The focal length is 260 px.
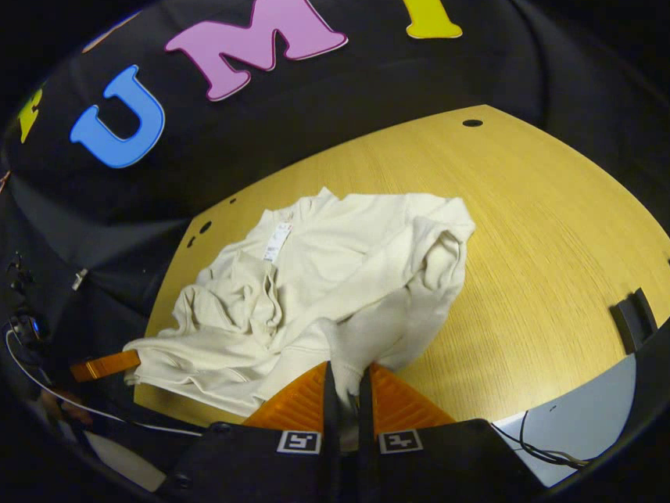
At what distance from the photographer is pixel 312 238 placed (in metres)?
0.46

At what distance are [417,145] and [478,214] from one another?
1.011 feet

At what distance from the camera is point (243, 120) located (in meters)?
0.53

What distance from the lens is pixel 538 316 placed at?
0.21m

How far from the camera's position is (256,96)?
0.48m

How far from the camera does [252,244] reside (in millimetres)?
528

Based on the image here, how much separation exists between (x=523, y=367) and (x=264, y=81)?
0.75 meters

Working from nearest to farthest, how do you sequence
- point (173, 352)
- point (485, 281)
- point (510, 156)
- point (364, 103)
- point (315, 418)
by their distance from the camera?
point (315, 418), point (485, 281), point (173, 352), point (510, 156), point (364, 103)

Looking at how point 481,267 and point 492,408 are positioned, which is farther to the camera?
point 481,267

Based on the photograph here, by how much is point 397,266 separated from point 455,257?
74mm

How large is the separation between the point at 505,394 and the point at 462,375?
0.06 meters

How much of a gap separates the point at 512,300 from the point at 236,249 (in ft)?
1.76

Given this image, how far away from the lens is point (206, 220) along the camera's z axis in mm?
764

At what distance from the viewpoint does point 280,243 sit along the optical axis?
486 mm

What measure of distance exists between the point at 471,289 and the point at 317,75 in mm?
605

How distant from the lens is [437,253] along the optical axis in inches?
11.32

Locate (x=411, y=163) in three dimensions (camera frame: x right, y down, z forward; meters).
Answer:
(0.166, -0.219, 0.501)

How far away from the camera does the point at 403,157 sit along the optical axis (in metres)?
0.53

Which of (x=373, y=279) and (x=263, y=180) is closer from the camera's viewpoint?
(x=373, y=279)

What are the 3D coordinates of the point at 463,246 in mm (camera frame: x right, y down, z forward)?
(159, -7, 283)

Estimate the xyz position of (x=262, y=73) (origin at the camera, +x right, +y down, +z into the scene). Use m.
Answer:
(-0.173, -0.466, 0.421)

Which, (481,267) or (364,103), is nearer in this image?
(481,267)

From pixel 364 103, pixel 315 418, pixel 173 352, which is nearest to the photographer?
pixel 315 418
